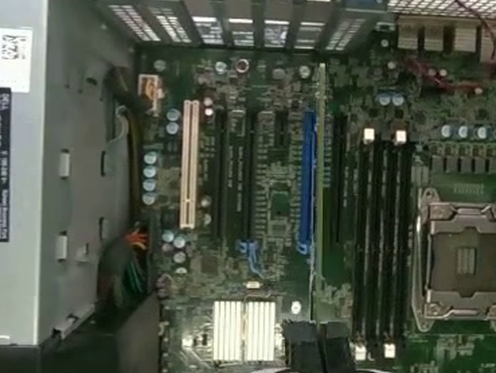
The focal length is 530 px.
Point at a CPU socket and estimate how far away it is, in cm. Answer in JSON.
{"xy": [467, 264], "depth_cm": 37.8}
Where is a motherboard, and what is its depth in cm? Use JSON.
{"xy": [390, 187], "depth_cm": 37.4}
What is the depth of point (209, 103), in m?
0.357
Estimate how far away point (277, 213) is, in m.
0.371
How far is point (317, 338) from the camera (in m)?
0.140
